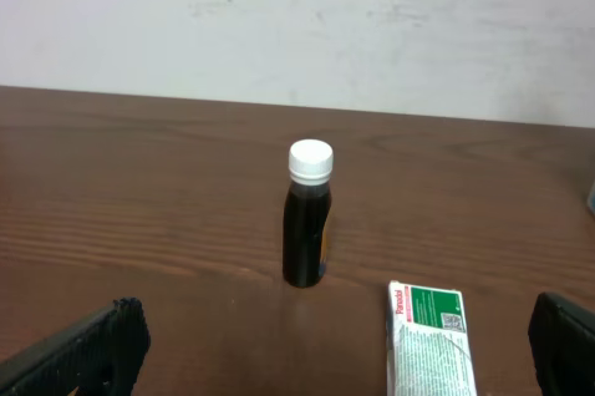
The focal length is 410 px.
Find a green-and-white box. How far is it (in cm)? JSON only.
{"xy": [430, 364], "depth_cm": 23.2}
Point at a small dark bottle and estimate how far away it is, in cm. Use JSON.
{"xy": [308, 204], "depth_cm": 28.0}
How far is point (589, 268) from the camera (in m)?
0.356
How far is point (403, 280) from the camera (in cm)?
33.2
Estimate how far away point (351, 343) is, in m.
0.278
